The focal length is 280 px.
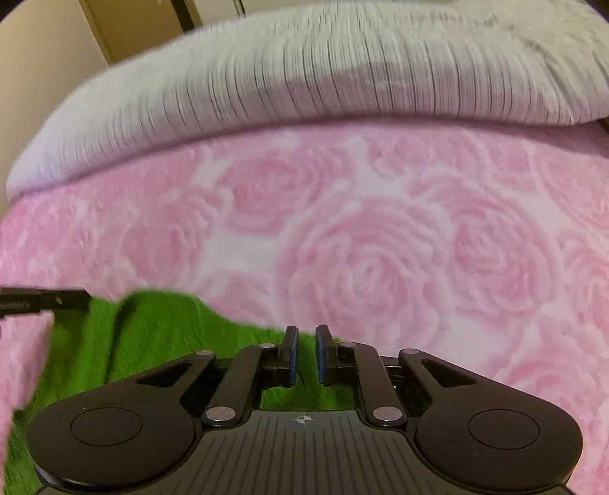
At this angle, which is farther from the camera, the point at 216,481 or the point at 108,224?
the point at 108,224

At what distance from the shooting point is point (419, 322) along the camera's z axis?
16.6 cm

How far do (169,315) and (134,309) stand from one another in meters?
0.04

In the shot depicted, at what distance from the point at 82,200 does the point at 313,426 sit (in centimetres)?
51.5

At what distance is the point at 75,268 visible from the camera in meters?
0.28

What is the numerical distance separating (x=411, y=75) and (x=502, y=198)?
0.15 metres

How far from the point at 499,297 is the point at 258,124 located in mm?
302

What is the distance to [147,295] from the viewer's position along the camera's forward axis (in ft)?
0.71

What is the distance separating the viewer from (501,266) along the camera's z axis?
169 millimetres

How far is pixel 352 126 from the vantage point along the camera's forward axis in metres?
0.29

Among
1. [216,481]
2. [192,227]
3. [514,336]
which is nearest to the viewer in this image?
[216,481]

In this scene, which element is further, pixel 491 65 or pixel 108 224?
pixel 108 224

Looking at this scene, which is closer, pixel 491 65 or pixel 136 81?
pixel 491 65

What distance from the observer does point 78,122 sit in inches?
14.98

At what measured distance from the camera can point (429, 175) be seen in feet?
0.76

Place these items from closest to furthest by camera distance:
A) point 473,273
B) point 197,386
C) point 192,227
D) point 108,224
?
point 197,386 < point 473,273 < point 192,227 < point 108,224

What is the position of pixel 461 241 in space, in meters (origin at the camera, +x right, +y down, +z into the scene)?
(0.126, -0.015, 0.189)

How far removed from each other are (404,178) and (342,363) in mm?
198

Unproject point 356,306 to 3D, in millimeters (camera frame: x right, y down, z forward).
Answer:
(41, 29, 184)

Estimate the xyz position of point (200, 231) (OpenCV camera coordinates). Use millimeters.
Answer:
(-90, -29, 257)

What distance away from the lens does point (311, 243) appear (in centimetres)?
22.0

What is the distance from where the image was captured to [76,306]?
0.23m

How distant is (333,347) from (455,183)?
0.20m
